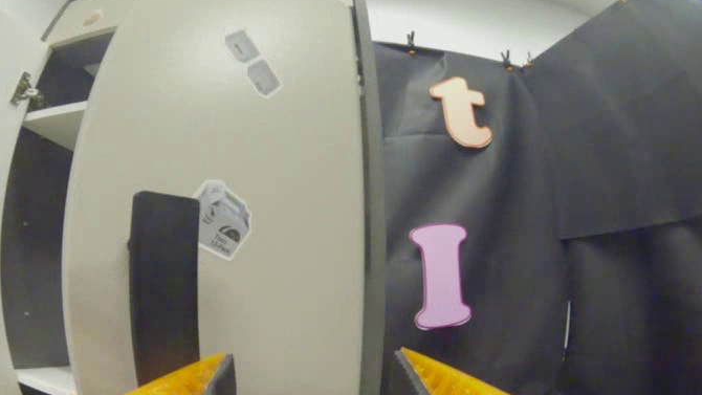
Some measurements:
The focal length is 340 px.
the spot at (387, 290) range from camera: 81.6 centimeters.
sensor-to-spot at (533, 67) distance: 104.5 centimeters.
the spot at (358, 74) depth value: 37.4 centimeters.
